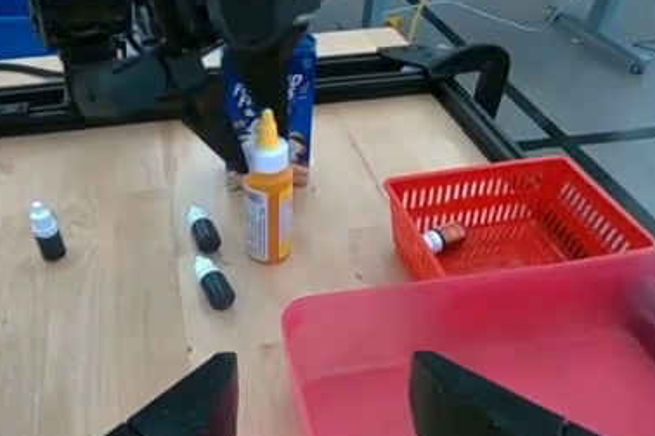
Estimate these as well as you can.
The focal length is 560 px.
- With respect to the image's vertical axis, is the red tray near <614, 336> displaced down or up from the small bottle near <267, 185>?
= down
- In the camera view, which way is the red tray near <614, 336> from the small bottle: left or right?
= right
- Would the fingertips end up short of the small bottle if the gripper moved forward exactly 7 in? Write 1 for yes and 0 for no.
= 1
